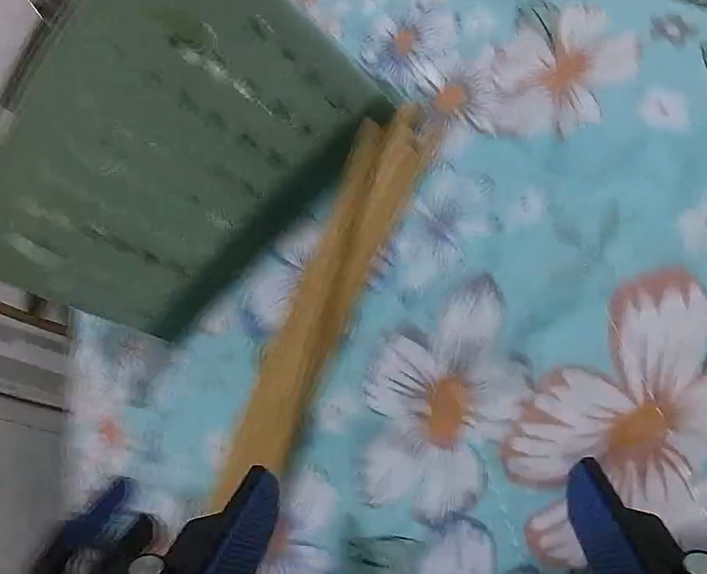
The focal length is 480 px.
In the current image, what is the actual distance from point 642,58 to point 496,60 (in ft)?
0.203

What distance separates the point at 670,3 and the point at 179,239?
0.760ft

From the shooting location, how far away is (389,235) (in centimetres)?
17.8

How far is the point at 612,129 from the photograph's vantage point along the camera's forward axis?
132 mm

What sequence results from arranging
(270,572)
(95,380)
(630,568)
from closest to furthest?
(630,568) → (270,572) → (95,380)

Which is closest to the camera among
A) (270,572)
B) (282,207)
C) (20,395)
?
(270,572)

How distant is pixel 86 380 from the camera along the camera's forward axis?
0.334 m

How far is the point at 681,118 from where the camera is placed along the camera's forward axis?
0.117 m

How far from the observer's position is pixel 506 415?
0.405 ft

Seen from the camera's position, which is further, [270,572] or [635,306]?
[270,572]

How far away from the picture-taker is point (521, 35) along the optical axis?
17.4 cm

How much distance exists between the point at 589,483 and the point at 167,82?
18.3 cm

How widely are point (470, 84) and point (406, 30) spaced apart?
0.069 m

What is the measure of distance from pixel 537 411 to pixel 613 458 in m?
0.025

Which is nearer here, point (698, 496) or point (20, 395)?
point (698, 496)

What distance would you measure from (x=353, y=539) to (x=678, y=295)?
122mm

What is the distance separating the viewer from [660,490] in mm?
89

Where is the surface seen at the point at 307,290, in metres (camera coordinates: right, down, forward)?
(-0.018, 0.001, 0.191)

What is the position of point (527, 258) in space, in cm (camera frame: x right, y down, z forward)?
(5.2, -0.9, 13.7)

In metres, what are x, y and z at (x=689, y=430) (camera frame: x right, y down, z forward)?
(0.079, 0.032, 0.090)

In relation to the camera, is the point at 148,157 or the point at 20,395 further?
the point at 20,395

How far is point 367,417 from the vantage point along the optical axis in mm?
154

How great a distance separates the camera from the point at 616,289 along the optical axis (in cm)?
11.5
